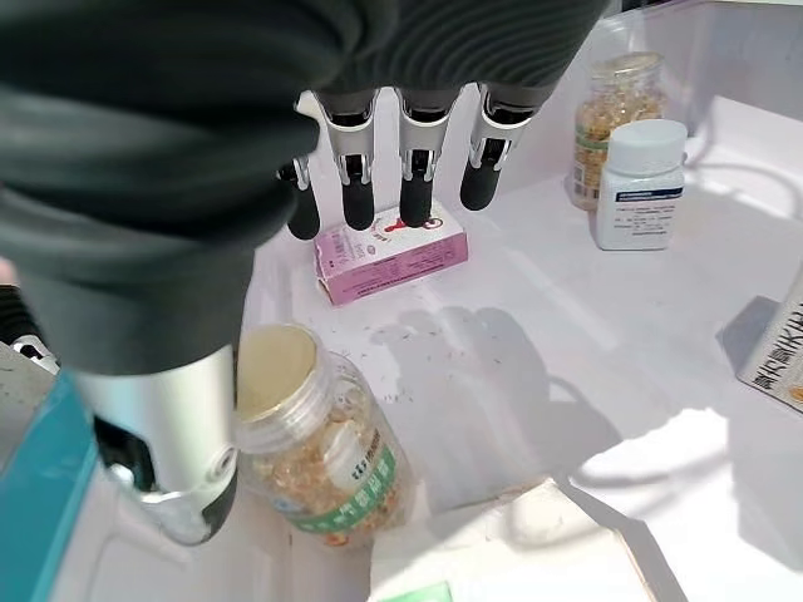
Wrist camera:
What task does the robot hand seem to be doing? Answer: Reaching to pick up an item
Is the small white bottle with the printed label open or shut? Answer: It is shut, with its white cap on.
What is the Euclidean distance between the pink box at (390,256) and the white bottle at (641,184)? Answer: 157 mm
What depth would a depth sensor at the camera report for the white bottle at (641,184)? Answer: 223 mm
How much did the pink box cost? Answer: Can't tell from the photo
